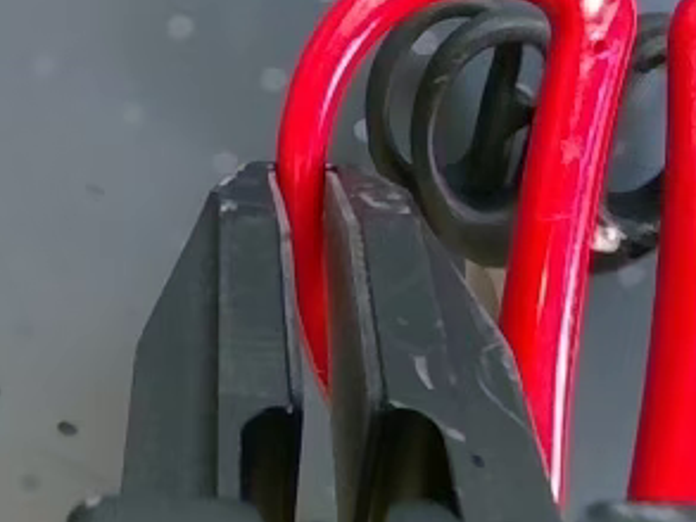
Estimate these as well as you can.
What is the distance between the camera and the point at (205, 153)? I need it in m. 0.219 meters
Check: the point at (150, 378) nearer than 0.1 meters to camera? yes
